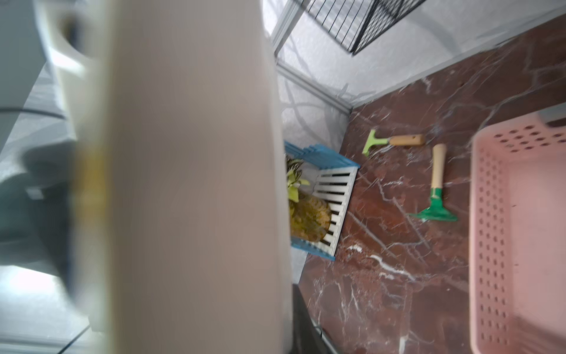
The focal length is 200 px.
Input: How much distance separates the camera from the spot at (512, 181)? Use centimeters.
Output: I'd estimate 31.2 cm.
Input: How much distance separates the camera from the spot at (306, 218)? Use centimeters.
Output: I'd estimate 66.4 cm.
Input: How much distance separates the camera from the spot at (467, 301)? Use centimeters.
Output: I'd estimate 31.6 cm.
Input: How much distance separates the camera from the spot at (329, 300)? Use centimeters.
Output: I'd estimate 57.2 cm.
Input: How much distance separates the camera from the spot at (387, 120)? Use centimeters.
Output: I'd estimate 60.3 cm.
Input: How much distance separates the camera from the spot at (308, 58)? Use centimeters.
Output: I'd estimate 67.8 cm.
